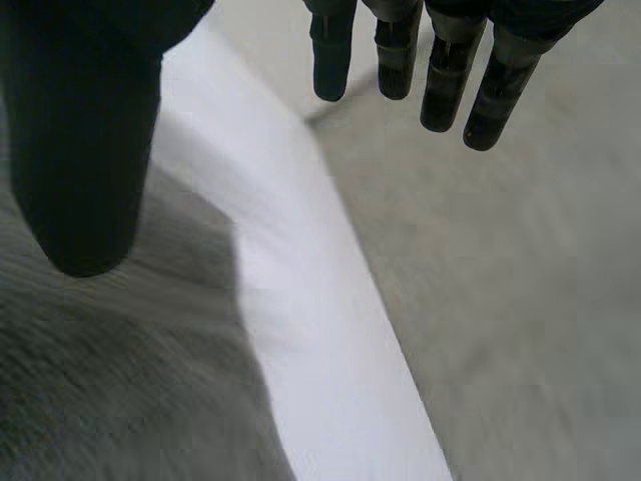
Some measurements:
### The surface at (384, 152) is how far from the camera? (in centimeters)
It's about 78.5 centimeters away.

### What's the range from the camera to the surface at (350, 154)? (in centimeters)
Depth: 82.9 centimeters.

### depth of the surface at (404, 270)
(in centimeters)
Roughly 68.5 centimeters from the viewpoint.

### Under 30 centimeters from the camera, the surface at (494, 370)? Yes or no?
no

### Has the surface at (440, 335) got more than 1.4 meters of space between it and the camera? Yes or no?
no

